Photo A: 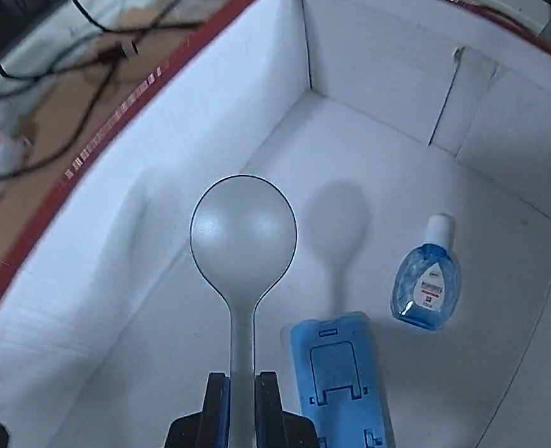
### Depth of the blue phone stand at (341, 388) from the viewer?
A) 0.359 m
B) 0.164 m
B) 0.164 m

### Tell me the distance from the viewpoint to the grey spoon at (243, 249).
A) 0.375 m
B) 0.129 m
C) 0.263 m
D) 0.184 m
B) 0.129 m

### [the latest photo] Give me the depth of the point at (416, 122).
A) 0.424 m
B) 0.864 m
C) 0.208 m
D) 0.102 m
C) 0.208 m

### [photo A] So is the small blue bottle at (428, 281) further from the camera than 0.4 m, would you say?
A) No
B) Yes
A) No

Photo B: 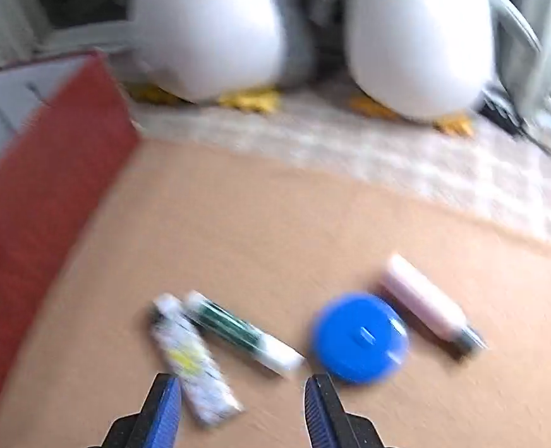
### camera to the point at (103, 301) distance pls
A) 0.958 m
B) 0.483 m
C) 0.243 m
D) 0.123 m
C) 0.243 m

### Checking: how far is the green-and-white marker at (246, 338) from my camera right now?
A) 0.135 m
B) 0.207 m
B) 0.207 m

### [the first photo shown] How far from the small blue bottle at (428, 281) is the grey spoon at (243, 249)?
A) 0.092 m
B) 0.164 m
A) 0.092 m

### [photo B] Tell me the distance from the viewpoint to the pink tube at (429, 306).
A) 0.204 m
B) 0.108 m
A) 0.204 m

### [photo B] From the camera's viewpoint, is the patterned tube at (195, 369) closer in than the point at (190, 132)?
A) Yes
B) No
A) Yes

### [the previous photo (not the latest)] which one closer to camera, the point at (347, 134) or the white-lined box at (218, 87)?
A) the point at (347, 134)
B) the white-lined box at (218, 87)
B) the white-lined box at (218, 87)

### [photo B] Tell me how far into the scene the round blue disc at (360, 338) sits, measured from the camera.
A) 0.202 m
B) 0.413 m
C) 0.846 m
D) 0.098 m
A) 0.202 m

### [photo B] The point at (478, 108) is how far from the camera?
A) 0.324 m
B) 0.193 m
A) 0.324 m

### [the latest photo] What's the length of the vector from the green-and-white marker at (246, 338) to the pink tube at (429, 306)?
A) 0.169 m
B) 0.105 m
B) 0.105 m

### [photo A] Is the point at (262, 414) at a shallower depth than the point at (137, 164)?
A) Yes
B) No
A) Yes

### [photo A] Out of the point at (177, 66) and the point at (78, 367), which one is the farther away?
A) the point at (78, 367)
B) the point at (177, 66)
A) the point at (78, 367)

